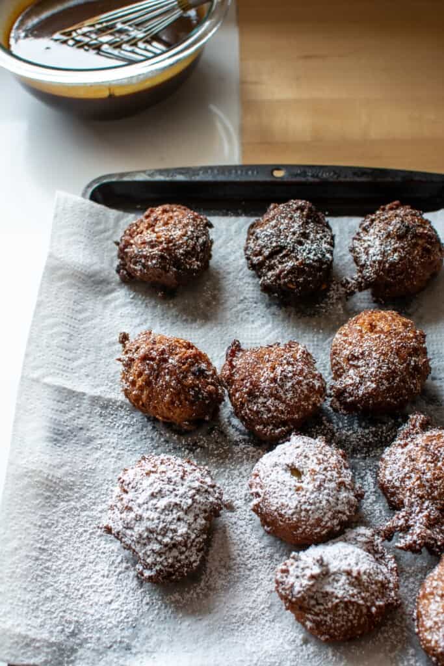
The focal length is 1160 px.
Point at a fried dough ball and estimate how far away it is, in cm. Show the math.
Position in the image: (164, 516)
Edge pixels: (160, 582), (168, 455)
Apparent span = √((168 - 160)² + (582 - 455)²) = 127 px
Real span ≈ 5.7 cm
Distance from the camera = focal length · real span / apparent span = 1160 · 5.7 / 127 = 52.1 cm
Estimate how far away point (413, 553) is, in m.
0.522
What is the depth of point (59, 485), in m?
0.546
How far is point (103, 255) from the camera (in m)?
0.635
